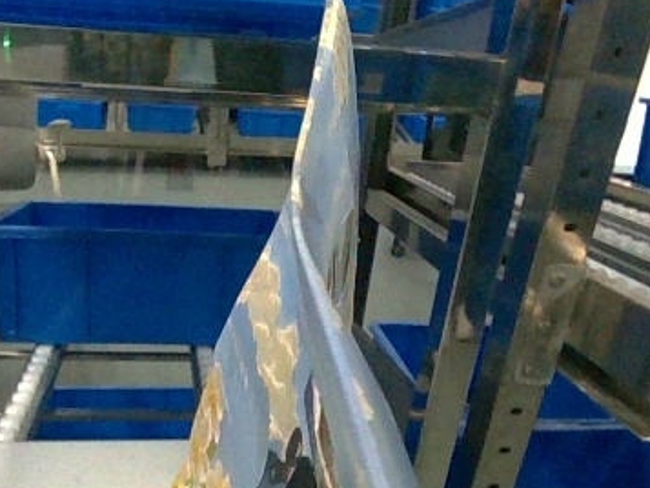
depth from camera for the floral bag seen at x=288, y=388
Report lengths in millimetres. 116 mm.
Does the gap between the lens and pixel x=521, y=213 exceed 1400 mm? Nope.
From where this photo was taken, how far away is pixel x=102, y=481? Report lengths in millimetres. 572 mm.
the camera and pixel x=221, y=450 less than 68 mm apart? Nope.
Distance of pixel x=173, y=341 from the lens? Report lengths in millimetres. 1067 mm.
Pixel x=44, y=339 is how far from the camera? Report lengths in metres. 1.027 m.
